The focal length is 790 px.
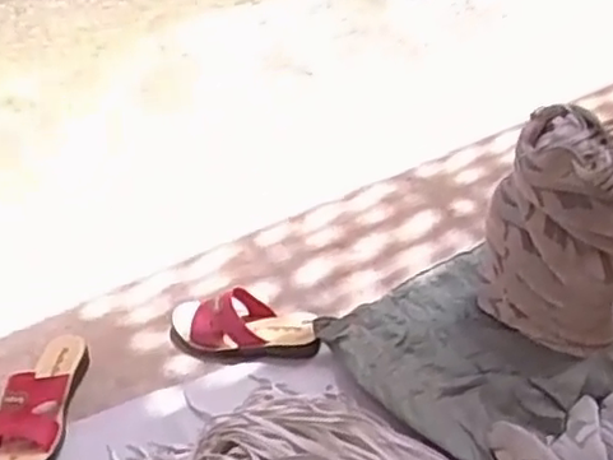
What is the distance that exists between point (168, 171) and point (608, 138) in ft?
3.275

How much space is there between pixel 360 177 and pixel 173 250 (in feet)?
1.360

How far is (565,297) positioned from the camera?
3.569 feet

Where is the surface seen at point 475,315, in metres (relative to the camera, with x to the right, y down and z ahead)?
(0.262, 0.132, 1.217)

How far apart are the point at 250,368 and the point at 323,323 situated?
0.125 meters

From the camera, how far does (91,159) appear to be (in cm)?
176.7

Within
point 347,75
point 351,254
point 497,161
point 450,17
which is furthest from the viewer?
point 450,17

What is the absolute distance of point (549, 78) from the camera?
1894 mm

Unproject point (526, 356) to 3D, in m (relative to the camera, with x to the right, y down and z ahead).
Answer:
(0.324, 0.186, 1.155)

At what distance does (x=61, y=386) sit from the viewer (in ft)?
3.686

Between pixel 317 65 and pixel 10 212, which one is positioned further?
pixel 317 65

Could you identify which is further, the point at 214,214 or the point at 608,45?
the point at 608,45

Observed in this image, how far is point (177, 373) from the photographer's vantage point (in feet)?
3.867

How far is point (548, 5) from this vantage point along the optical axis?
2.247 m

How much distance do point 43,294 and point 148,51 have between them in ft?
2.637

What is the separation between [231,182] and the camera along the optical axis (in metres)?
1.701

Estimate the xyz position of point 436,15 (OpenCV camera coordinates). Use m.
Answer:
(0.357, -0.588, 2.161)

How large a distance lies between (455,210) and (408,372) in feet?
1.436

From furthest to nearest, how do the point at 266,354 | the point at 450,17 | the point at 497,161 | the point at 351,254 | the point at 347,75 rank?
the point at 450,17 → the point at 347,75 → the point at 497,161 → the point at 351,254 → the point at 266,354

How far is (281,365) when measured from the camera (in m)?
1.156

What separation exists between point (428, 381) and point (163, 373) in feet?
1.286

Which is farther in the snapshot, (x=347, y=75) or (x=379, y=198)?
(x=347, y=75)

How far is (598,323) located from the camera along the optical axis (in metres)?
1.098
